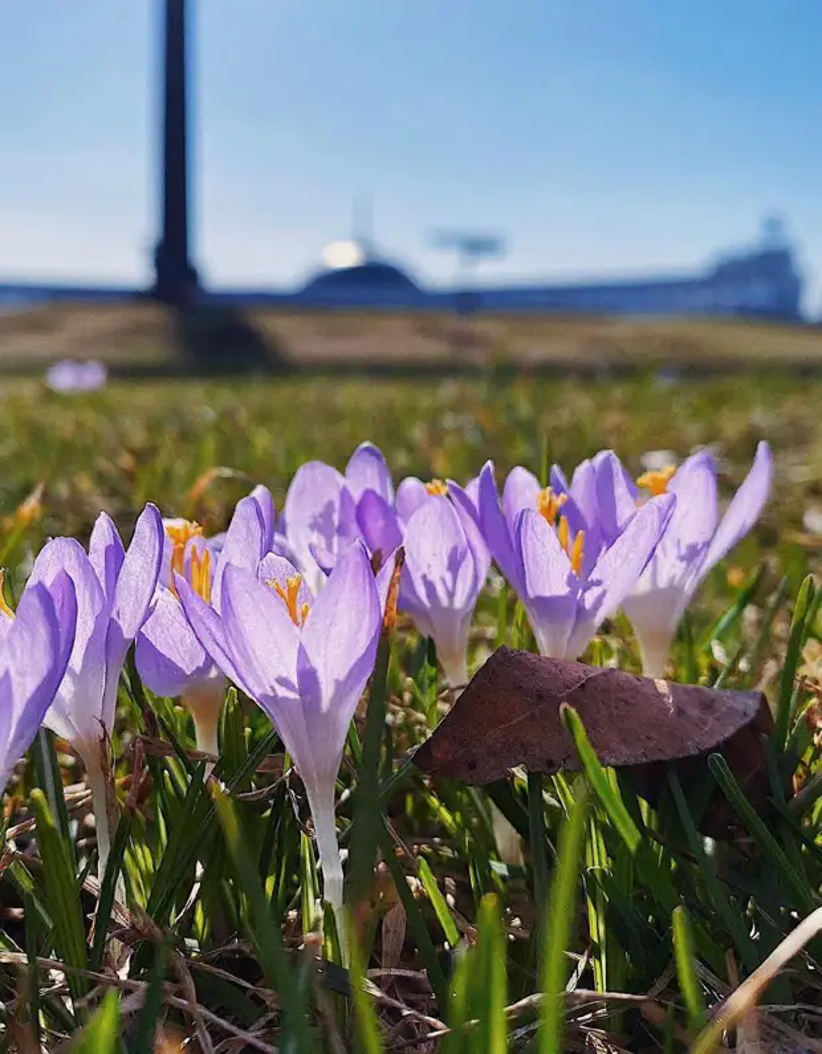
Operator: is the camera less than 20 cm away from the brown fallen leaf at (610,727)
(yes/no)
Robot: no
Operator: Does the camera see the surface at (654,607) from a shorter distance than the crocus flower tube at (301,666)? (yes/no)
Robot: no
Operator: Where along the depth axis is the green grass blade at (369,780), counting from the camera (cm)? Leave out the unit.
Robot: 31.4
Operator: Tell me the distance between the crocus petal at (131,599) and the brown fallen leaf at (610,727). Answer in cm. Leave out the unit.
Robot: 11.1
